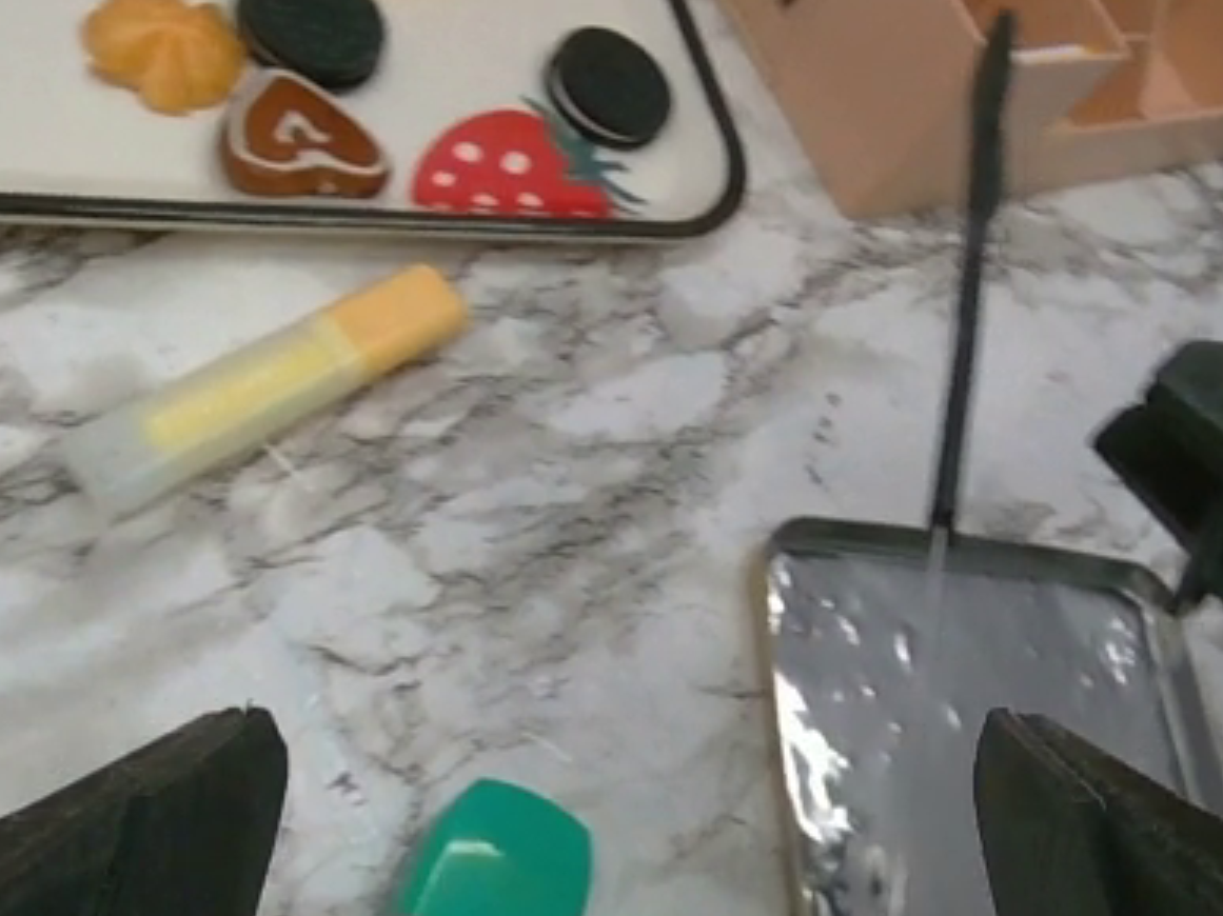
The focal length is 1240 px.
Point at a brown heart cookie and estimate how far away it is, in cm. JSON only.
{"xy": [295, 143], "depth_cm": 35.7}
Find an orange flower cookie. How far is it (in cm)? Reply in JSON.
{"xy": [169, 48], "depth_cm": 35.0}
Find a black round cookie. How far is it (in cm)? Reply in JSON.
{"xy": [308, 20], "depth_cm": 37.7}
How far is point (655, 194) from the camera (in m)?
0.43
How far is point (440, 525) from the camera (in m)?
0.35
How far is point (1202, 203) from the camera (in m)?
0.62
